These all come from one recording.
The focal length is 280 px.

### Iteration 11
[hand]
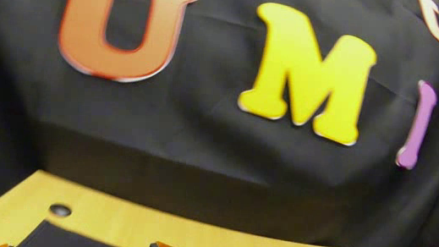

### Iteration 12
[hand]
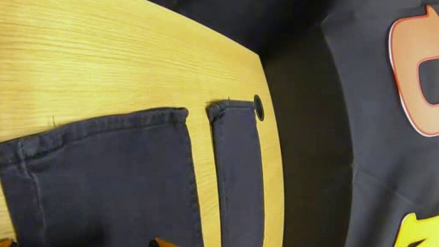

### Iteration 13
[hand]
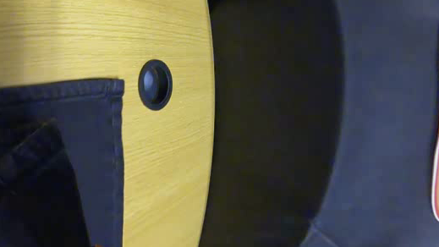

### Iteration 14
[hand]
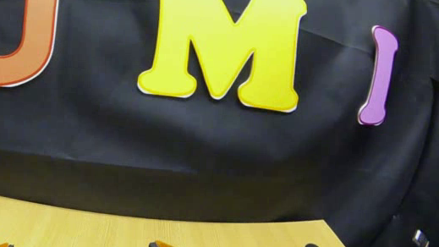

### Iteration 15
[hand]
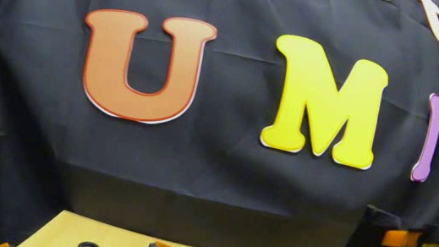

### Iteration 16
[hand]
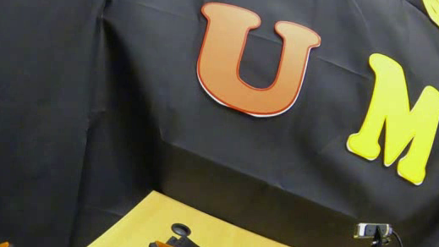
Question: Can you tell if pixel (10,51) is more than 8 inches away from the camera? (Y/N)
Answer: Y

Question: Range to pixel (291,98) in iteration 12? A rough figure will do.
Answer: Looking through the camera, pixel (291,98) in iteration 12 is about 25 inches away.

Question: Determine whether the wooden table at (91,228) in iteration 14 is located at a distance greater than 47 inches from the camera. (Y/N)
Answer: N

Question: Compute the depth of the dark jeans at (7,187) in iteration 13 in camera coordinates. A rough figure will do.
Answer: The camera sees the dark jeans at (7,187) in iteration 13 at a depth of 5 inches.

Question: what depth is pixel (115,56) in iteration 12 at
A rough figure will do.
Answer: In camera coordinates, pixel (115,56) in iteration 12 has a depth of 8 inches.

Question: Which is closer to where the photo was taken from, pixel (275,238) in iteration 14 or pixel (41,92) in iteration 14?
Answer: Between pixel (41,92) in iteration 14 and pixel (275,238) in iteration 14, the nearer to the camera turns out to be pixel (41,92) in iteration 14.

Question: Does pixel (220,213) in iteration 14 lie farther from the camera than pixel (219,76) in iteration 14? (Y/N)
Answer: Y

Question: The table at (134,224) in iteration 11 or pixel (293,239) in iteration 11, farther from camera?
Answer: Of the table at (134,224) in iteration 11 and pixel (293,239) in iteration 11, the more distant from the viewpoint is pixel (293,239) in iteration 11.

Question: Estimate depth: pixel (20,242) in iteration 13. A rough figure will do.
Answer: The distance from the camera to pixel (20,242) in iteration 13 is 5 inches.

